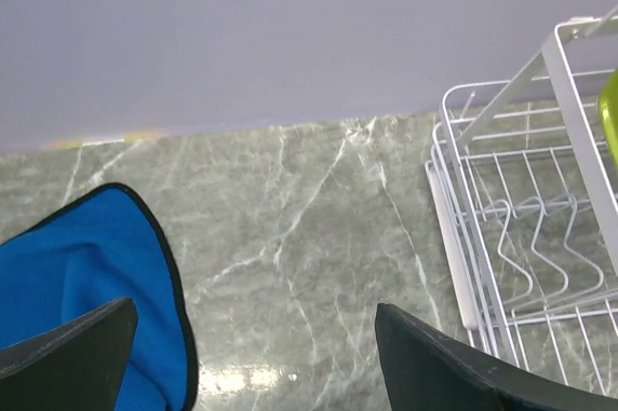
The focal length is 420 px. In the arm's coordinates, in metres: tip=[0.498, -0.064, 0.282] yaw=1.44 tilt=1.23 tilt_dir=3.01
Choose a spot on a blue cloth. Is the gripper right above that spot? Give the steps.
Blue cloth: pixel (101, 251)
Where the gripper would land: (269, 376)
Error right in the image ≈ -0.166 m
Error up in the image ≈ 0.114 m
Image right, in the arm's axes = (cos(yaw), sin(yaw)) = (cos(1.44), sin(1.44)) = (0.130, 0.991)
Image up, in the arm's axes = (-sin(yaw), cos(yaw)) = (-0.991, 0.130)
Move = error right × image right + error up × image up = -0.166 × (0.130, 0.991) + 0.114 × (-0.991, 0.130) = (-0.135, -0.150) m
New position = tip + move = (0.498, -0.064) + (-0.135, -0.150) = (0.363, -0.214) m
Distance to move = √((-0.135)² + (-0.150)²) = 0.202 m
Lined up (within 0.02 m)? 0.202 ≥ 0.02, so no
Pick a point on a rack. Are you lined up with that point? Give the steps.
Rack: pixel (523, 176)
Where the gripper would land: (269, 376)
Error right in the image ≈ 0.266 m
Error up in the image ≈ 0.207 m
Image right, in the arm's axes = (cos(yaw), sin(yaw)) = (cos(1.44), sin(1.44)) = (0.130, 0.991)
Image up, in the arm's axes = (-sin(yaw), cos(yaw)) = (-0.991, 0.130)
Move = error right × image right + error up × image up = 0.266 × (0.130, 0.991) + 0.207 × (-0.991, 0.130) = (-0.171, 0.291) m
New position = tip + move = (0.498, -0.064) + (-0.171, 0.291) = (0.327, 0.227) m
Distance to move = √((-0.171)² + 0.291²) = 0.338 m
Lined up (within 0.02 m)? 0.338 ≥ 0.02, so no
